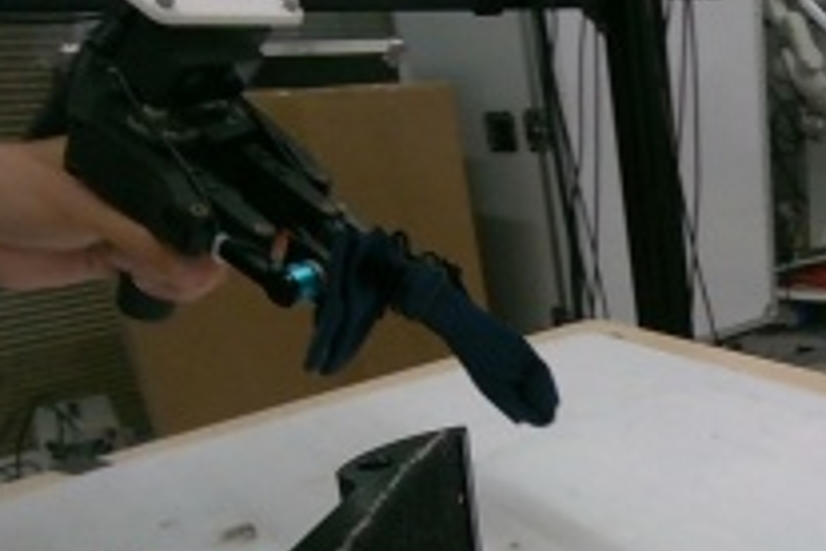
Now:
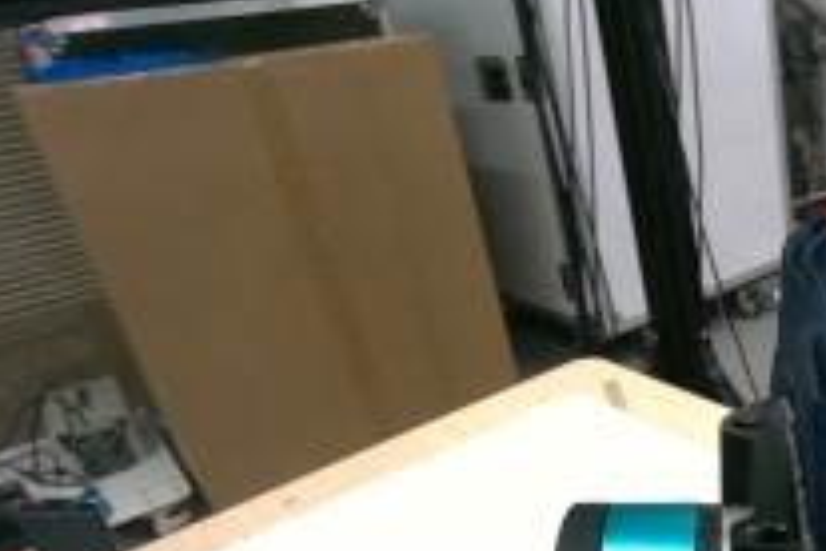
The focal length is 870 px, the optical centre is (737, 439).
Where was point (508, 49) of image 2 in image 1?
[517, 104]
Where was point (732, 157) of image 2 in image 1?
[721, 218]
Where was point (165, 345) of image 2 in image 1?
[168, 354]
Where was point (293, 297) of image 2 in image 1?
[296, 317]
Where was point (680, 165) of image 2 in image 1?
[676, 197]
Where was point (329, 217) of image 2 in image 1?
hidden
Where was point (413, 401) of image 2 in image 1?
hidden
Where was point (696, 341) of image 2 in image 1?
hidden
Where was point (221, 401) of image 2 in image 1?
[216, 413]
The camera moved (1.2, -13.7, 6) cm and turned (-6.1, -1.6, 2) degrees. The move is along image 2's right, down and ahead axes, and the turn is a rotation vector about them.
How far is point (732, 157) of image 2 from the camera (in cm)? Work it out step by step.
Match in image 1: (721, 218)
Lens distortion: small
Corrected for the turn = (721, 218) rotated by (6.1, 1.6, -2) degrees = (736, 117)
Shift in y = 117 - 157 = -40 px
Pixels from centre = 117 - 439 = -322 px
Depth = (focal length · move down - pixels from centre · move ahead) / shift = (870 · (-13.7) - (-322) · 6) / (-40) = (-11919 - (-1932)) / (-40) = -9987 / (-40) = 249.7 cm
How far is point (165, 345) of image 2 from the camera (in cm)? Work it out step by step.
Match in image 1: (168, 354)
Lens distortion: small
Corrected for the turn = (168, 354) rotated by (6.1, 1.6, -2) degrees = (190, 281)
Shift in y = 281 - 345 = -64 px
Pixels from centre = 281 - 439 = -158 px
Depth = (focal length · move down - pixels from centre · move ahead) / shift = (870 · (-13.7) - (-158) · 6) / (-64) = (-11919 - (-948)) / (-64) = -10971 / (-64) = 171.4 cm
